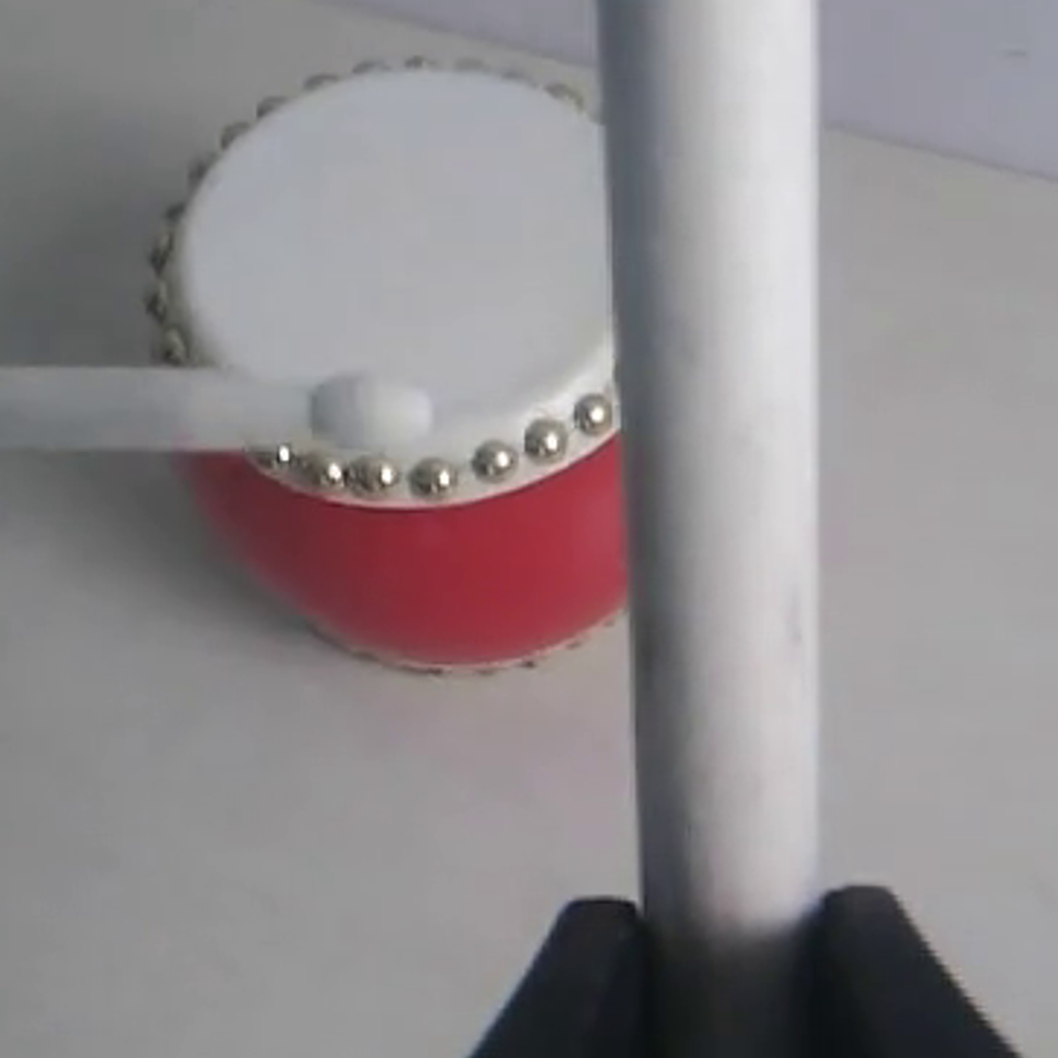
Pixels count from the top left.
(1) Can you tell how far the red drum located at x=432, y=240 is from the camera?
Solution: Approximately 318mm
